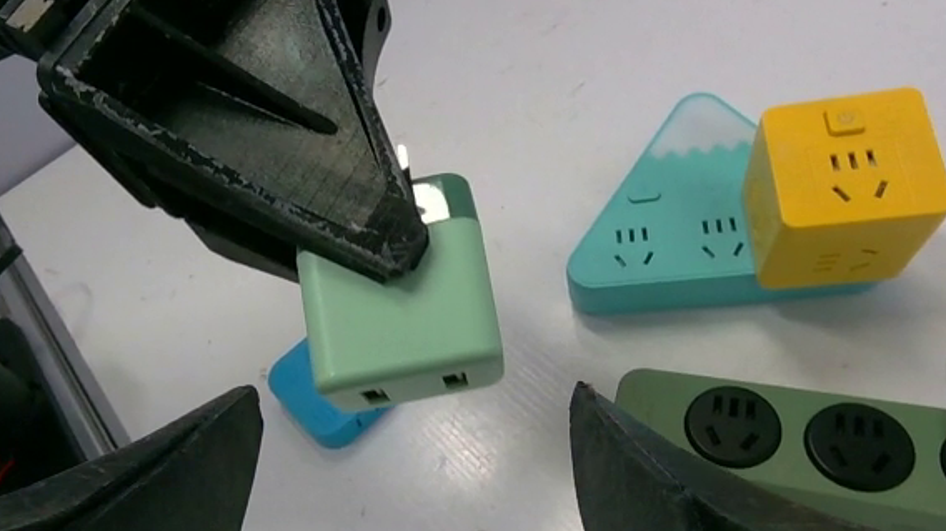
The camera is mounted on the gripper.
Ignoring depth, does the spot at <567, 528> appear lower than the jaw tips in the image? Yes.
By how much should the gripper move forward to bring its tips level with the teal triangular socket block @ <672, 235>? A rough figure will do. Measured along the approach axis, the fingertips are short of the teal triangular socket block @ <672, 235> by 16 cm.
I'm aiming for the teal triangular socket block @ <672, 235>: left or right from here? The side of the gripper that the teal triangular socket block @ <672, 235> is on is the right.
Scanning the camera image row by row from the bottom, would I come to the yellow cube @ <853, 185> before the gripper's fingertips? No.
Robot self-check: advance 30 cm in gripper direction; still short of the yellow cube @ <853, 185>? no
